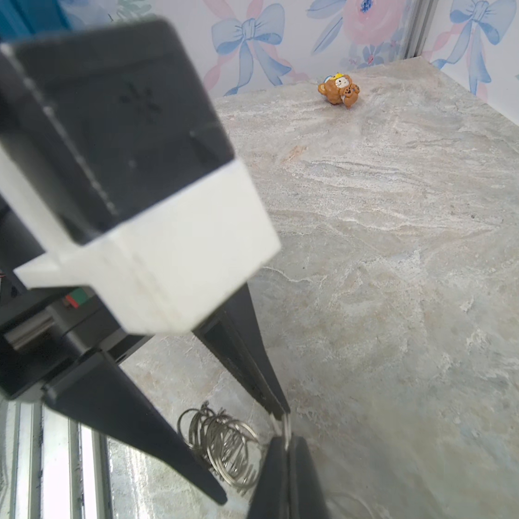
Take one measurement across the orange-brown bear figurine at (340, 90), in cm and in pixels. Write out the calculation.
True size ≈ 6.3 cm
Edges: (327, 77), (353, 103)
Size in pixels = sqrt((353 - 327)^2 + (103 - 77)^2) = 37 px
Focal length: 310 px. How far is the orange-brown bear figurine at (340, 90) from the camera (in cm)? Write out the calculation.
Distance from the camera = focal length * true size / size in pixels = 310 * 6.3 / 37 = 52.8 cm
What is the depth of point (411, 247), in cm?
39.9
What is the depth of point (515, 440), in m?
0.279
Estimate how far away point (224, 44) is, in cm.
58.5
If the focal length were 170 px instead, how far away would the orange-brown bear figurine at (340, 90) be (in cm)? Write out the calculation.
Distance from the camera = focal length * true size / size in pixels = 170 * 6.3 / 37 = 28.9 cm
